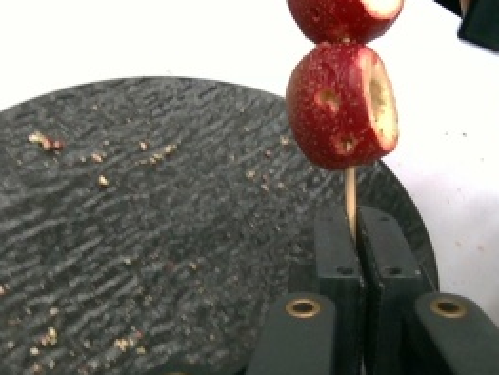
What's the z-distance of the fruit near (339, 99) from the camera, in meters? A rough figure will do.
0.09 meters
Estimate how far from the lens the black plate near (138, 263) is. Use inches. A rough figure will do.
6 inches
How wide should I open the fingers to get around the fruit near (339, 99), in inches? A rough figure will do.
1 inch
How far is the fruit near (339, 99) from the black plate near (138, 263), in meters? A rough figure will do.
0.12 meters
